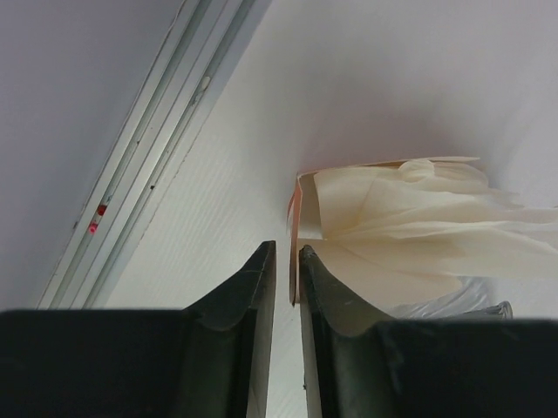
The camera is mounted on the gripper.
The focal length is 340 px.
- Check whether the surface at (338, 264) lies at a greater depth than the surface at (378, 341). Yes or no?
- yes
- Can you estimate how far the surface at (338, 264) is from the surface at (341, 252)?
- ~1.0 cm
- How much distance separates the camera from the surface at (485, 124)?
- ~24.3 cm
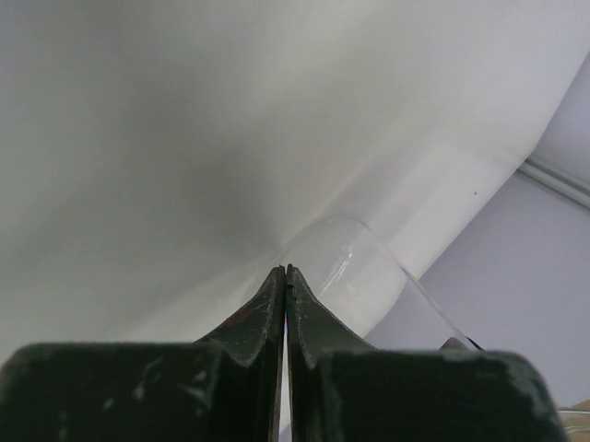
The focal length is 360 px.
- Check whether the surface at (237, 39) lies at a greater depth than the surface at (412, 265). Yes or no?
- no
- Can you estimate how far the surface at (203, 162) is from the surface at (412, 265)?
- ~36.3 cm
- How much distance separates the camera from the surface at (203, 162)?
- ~9.7 cm
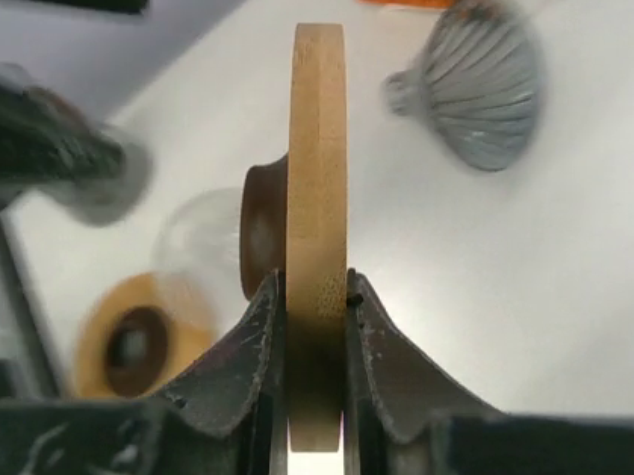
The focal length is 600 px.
- Check whether the surface at (67, 397) lies at a greater depth than the surface at (279, 223). Yes or no?
- yes
- Can you estimate how far the surface at (144, 50) is from the surface at (200, 132)?
- ~16.3 cm
- How much distance separates the camera from the surface at (609, 203)?
- ~34.6 cm
